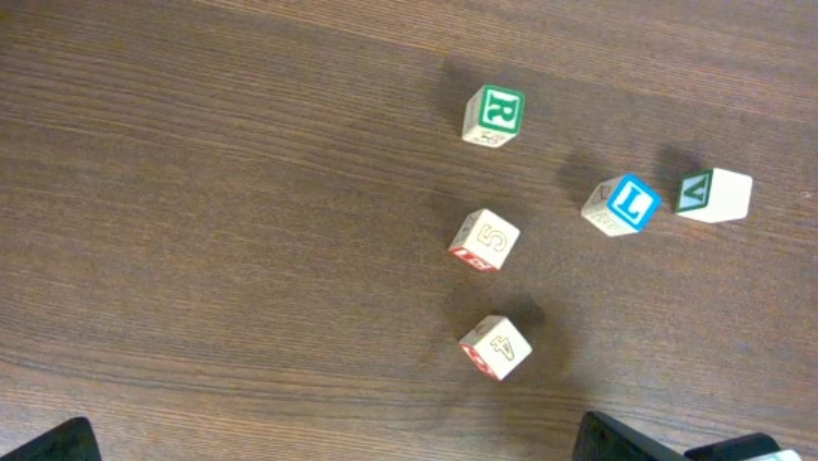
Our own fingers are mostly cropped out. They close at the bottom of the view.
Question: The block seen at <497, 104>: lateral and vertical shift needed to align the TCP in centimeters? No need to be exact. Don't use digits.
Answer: Right: eleven centimetres and up: three centimetres.

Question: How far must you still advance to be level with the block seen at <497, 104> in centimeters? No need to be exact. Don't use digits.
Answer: Twenty-seven centimetres.

